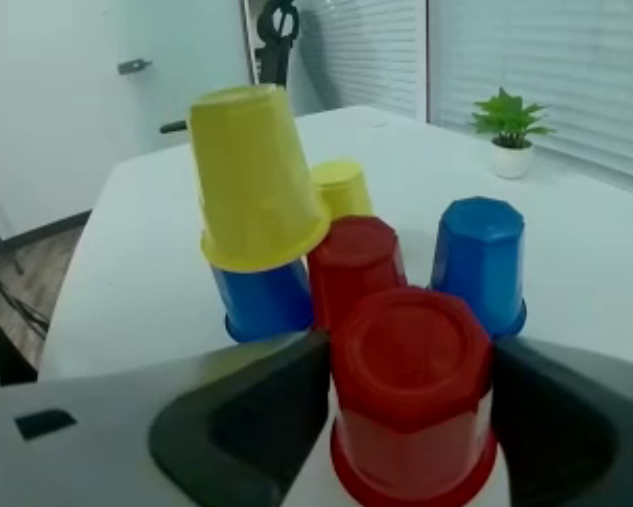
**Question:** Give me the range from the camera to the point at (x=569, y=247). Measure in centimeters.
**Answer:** The camera is 21.9 centimeters from the point at (x=569, y=247).

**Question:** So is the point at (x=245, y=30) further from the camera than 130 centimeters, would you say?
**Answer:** yes

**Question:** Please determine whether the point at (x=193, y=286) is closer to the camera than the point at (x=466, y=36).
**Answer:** yes

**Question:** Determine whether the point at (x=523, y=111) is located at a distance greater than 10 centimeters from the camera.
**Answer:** yes

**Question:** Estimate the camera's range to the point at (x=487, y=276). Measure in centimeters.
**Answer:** I'd say 14.5 centimeters.

